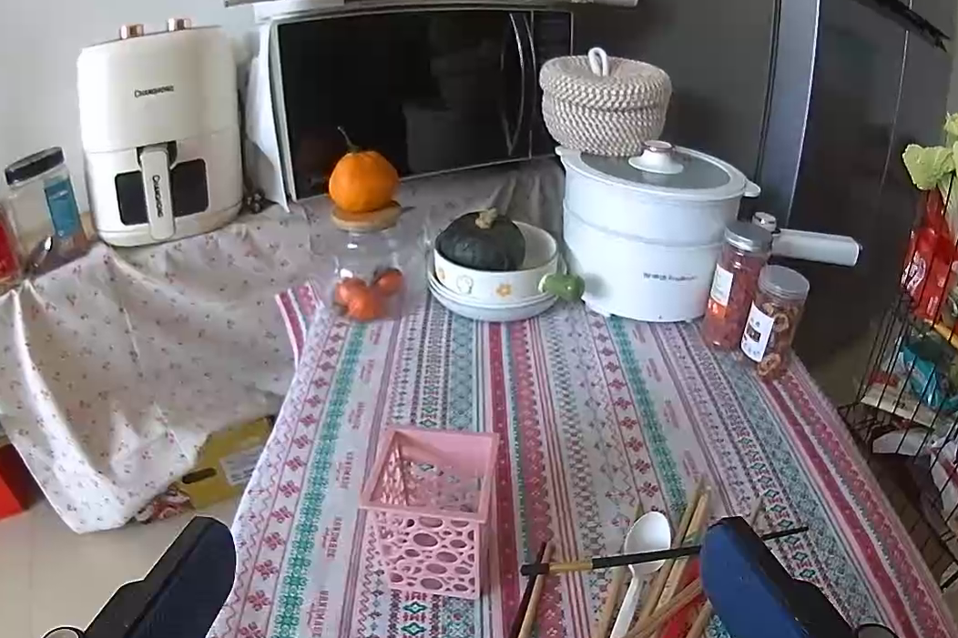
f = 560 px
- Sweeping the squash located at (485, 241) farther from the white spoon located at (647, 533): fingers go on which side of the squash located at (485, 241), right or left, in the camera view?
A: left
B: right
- B
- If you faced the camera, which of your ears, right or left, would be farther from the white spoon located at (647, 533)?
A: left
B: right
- B
